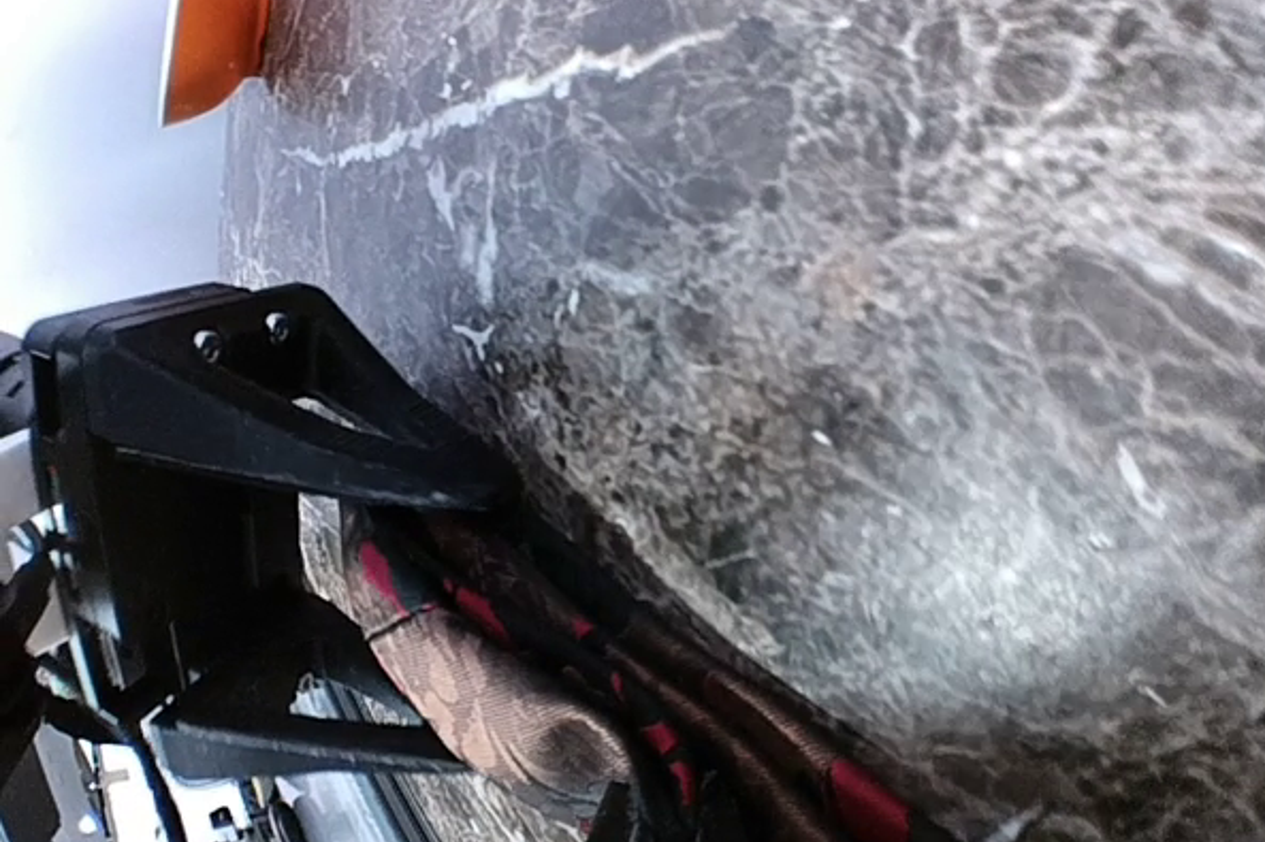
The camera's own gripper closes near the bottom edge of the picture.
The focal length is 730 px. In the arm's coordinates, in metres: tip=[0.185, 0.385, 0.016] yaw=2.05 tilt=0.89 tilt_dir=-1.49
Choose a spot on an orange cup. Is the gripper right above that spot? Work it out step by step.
Orange cup: pixel (220, 9)
Spot straight below the gripper: (712, 781)
Gap right in the image ≈ -0.330 m
Gap up in the image ≈ 0.249 m
Image right, in the arm's axes = (cos(yaw), sin(yaw)) = (cos(2.05), sin(2.05)) = (-0.461, 0.887)
Image up, in the arm's axes = (-sin(yaw), cos(yaw)) = (-0.887, -0.461)
Move = gap right × image right + gap up × image up = -0.330 × (-0.461, 0.887) + 0.249 × (-0.887, -0.461) = (-0.069, -0.407) m
Target = tip + move = (0.185, 0.385) + (-0.069, -0.407) = (0.116, -0.022) m
Length of the move = √((-0.069)² + (-0.407)²) = 0.413 m
Lined up (within 0.02 m)? 0.413 ≥ 0.02, so no
